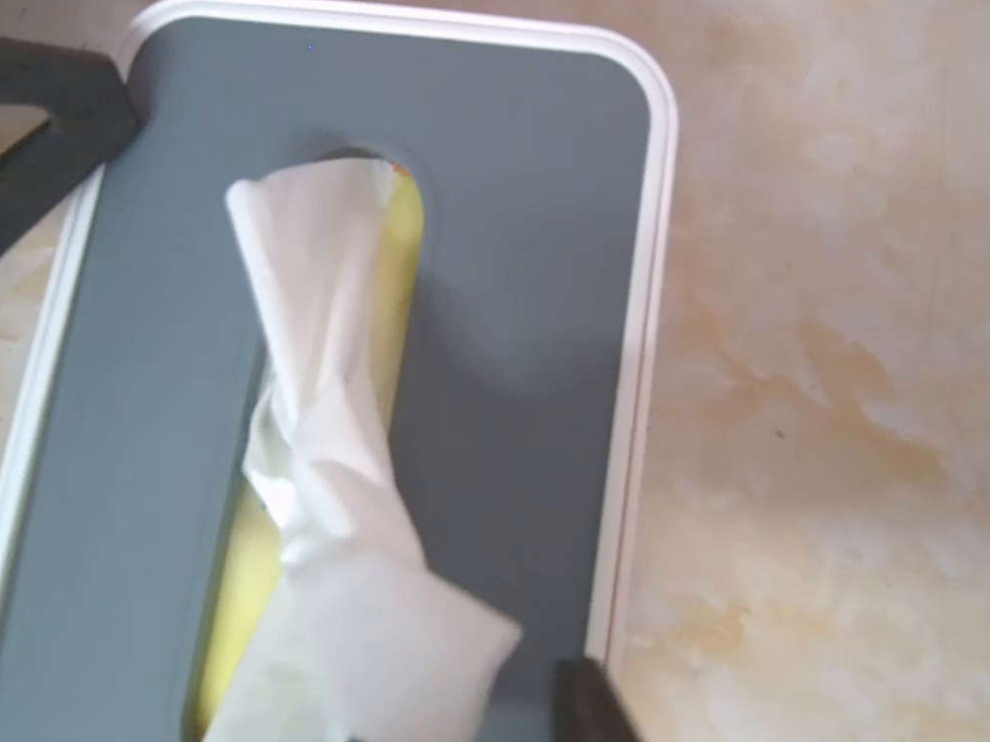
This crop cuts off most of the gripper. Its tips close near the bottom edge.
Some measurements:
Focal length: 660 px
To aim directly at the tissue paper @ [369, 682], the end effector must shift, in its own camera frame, up.
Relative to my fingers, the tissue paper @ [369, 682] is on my left.
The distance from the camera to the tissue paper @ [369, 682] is 80 mm.
